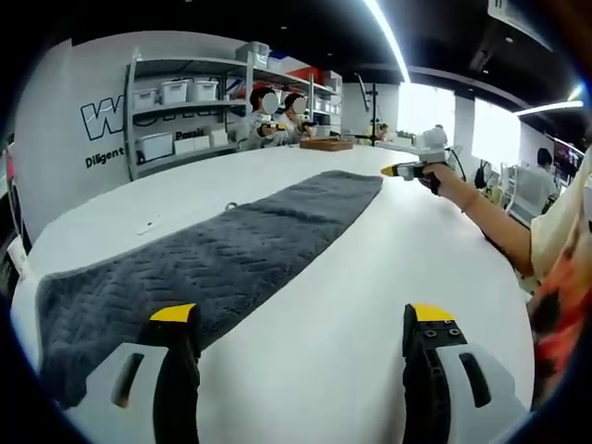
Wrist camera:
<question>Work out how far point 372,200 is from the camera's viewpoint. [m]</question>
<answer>About 0.393 metres.</answer>
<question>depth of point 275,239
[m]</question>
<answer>Its depth is about 0.243 metres.</answer>
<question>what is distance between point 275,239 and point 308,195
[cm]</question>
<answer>roughly 16.6 centimetres</answer>
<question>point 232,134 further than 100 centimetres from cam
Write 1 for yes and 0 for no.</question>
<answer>1</answer>
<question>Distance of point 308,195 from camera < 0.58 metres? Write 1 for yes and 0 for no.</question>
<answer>1</answer>
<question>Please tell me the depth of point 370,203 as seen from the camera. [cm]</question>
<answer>The camera is 37.6 centimetres from point 370,203.</answer>
